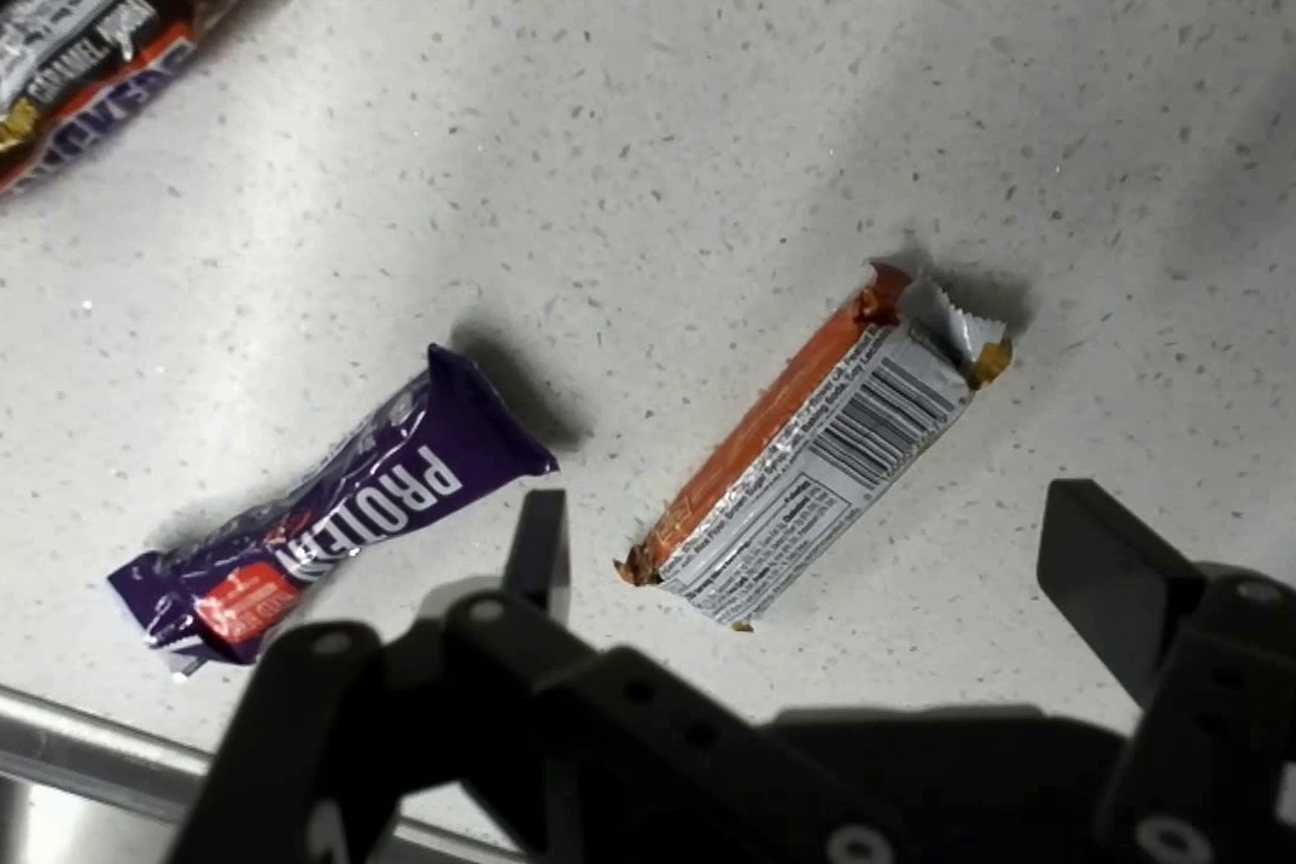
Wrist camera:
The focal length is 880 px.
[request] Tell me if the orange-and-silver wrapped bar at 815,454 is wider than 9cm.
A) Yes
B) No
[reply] B
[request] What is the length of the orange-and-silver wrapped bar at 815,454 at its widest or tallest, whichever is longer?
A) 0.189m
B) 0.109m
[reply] B
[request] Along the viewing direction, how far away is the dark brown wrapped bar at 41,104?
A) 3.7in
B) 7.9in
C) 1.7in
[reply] B
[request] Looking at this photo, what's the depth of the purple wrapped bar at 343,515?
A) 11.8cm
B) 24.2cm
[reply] B
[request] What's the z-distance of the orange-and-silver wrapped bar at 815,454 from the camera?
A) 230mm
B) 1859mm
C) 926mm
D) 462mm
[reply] A
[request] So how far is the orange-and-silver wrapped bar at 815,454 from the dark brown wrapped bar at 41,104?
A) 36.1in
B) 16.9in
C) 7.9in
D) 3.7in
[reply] C
